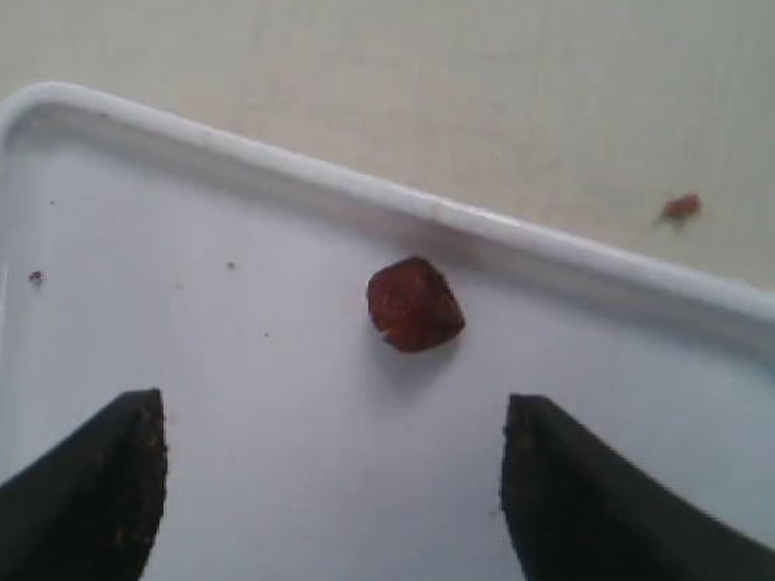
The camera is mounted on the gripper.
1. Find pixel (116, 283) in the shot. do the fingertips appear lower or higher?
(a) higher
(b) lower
(b)
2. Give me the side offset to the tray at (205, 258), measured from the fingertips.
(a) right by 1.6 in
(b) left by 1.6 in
(b)
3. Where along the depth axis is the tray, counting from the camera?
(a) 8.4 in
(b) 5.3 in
(a)
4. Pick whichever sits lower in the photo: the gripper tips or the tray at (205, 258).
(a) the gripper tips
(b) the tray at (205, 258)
(a)
